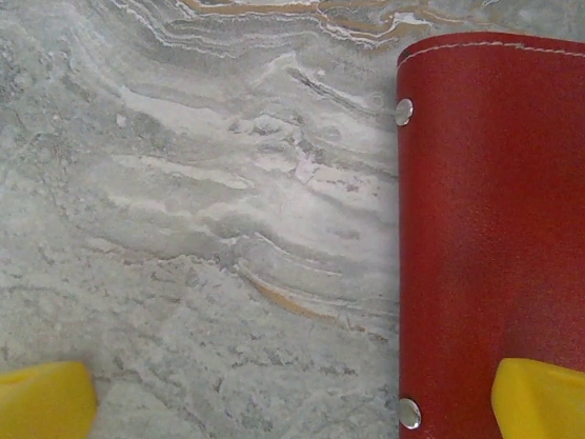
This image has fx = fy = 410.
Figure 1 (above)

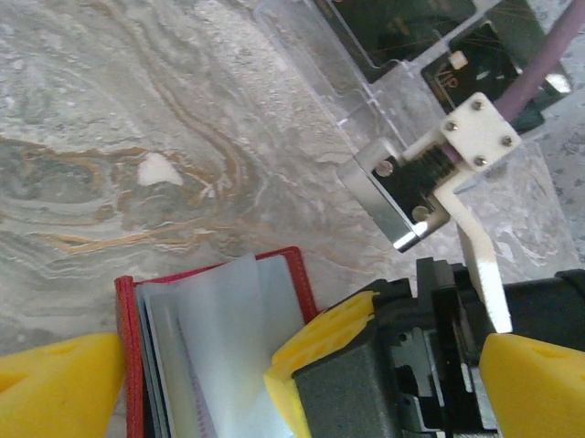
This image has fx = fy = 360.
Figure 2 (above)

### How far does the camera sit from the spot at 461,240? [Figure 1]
9.6 cm

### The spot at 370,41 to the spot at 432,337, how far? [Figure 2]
21.4 cm

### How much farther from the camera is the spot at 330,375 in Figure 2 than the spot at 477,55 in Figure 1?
3.2 cm

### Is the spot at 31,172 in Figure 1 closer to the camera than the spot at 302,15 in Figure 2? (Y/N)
Y

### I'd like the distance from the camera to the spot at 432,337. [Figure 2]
12.0 cm

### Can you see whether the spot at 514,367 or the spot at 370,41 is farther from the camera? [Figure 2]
the spot at 370,41

